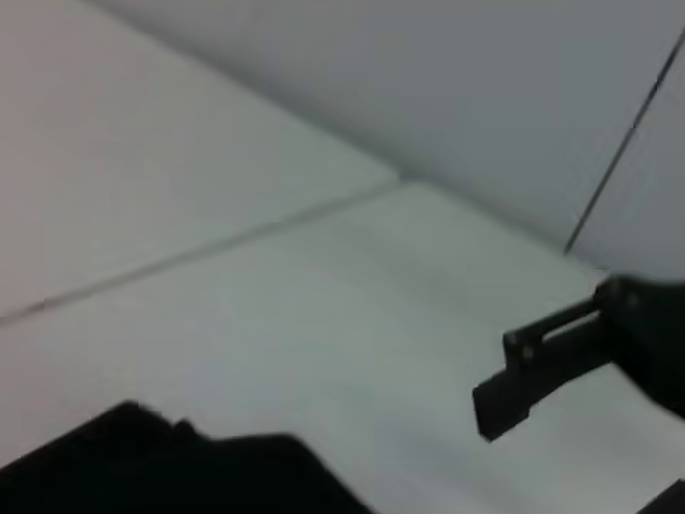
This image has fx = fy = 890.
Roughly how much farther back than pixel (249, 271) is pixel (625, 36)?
0.159 m
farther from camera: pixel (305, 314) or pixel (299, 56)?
pixel (299, 56)
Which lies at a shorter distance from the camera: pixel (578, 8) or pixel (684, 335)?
pixel (684, 335)
